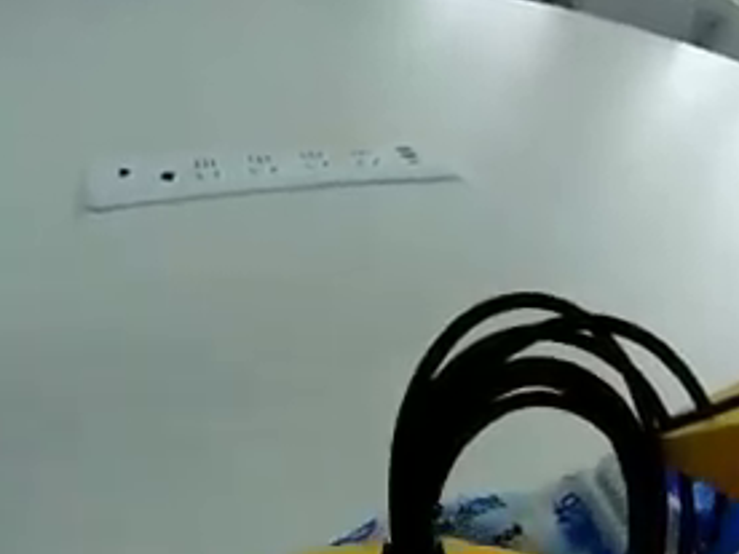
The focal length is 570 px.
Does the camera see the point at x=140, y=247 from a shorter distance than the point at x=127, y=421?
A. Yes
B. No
B. No
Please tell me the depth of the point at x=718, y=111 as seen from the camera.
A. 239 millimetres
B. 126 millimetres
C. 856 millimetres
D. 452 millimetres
C. 856 millimetres
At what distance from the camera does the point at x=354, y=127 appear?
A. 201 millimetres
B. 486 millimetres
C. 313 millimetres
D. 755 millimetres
B. 486 millimetres
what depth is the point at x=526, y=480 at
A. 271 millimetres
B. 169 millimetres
A. 271 millimetres
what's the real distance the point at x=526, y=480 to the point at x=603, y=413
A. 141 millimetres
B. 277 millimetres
A. 141 millimetres
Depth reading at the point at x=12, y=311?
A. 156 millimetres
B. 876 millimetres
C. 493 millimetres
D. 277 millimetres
D. 277 millimetres
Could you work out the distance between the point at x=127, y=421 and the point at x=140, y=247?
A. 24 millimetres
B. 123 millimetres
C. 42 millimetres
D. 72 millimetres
B. 123 millimetres
